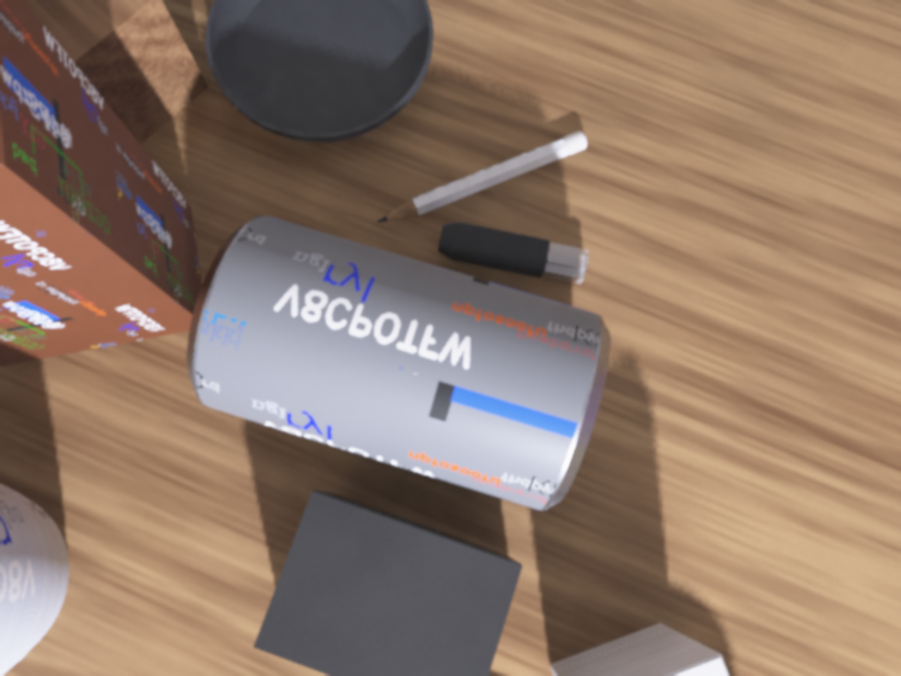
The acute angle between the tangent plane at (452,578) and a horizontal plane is 0°.
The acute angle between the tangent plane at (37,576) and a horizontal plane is 83°.
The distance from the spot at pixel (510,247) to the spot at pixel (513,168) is 3 cm.
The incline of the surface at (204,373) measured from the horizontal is 49°.
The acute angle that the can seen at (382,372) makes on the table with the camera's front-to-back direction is 78°.
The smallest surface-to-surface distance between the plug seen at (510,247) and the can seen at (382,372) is 2 cm.
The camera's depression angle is 77°.
